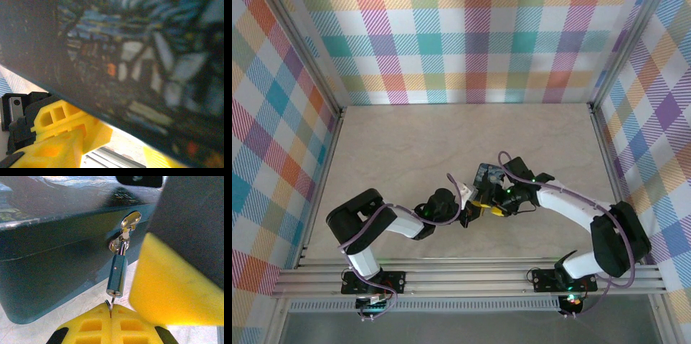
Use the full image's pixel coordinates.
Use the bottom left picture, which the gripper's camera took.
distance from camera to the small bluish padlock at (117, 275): 88 millimetres
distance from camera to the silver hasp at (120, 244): 102 millimetres
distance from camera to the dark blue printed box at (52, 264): 78 millimetres
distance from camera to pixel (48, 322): 124 millimetres
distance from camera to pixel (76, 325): 65 millimetres
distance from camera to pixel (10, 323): 112 millimetres
